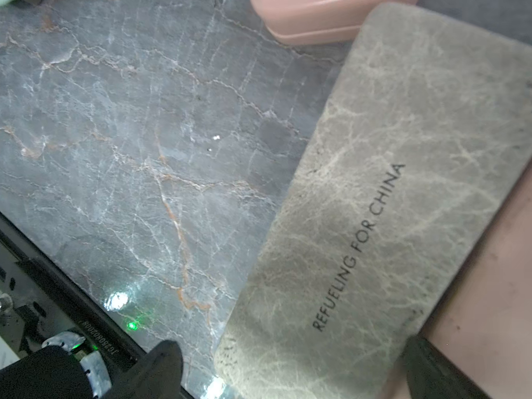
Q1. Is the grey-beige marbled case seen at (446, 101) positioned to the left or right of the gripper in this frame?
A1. right

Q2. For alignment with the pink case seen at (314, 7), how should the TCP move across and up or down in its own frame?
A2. 0.7 cm to the right, then 10.6 cm up

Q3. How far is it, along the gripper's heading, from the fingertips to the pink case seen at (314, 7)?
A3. 5.6 cm

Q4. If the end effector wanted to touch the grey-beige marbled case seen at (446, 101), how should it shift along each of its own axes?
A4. 4.9 cm to the right, then 7.8 cm up, then 2.6 cm forward

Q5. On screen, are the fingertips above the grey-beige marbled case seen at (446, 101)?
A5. no

